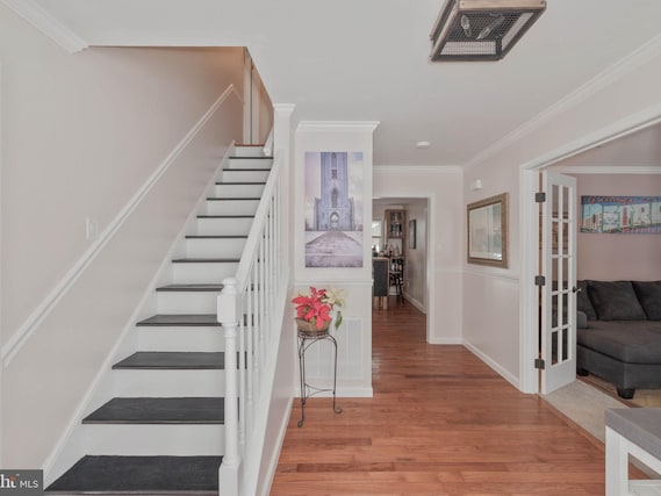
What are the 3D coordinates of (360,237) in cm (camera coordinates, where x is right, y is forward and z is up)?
(26, 306, 9)

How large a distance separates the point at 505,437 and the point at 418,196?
9.79ft

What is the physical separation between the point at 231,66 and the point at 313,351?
11.0 feet

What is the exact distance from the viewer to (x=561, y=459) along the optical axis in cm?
216

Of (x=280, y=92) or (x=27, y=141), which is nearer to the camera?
(x=27, y=141)

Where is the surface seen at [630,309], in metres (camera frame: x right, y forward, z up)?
(3.32, 3.86, -0.68)

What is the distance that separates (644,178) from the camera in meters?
4.43

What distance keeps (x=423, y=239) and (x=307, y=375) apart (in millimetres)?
4517

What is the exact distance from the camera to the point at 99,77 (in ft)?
6.19

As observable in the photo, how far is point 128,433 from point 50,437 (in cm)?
30

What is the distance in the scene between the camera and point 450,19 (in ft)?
4.06

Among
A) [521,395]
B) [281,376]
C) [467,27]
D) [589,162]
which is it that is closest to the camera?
[467,27]

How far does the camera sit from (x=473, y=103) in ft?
8.29

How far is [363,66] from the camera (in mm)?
2004

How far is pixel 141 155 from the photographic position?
2279mm

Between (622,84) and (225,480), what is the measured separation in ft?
9.22

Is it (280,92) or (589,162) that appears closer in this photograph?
(280,92)

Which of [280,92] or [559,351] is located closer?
[280,92]

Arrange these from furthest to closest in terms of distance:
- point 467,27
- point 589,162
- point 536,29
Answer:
point 589,162 → point 536,29 → point 467,27

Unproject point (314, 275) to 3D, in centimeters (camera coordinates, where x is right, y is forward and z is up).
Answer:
(-14, 307, -24)

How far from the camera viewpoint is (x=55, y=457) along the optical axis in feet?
5.17

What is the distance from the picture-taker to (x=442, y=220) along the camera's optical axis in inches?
183

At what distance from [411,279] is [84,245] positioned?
6923 millimetres
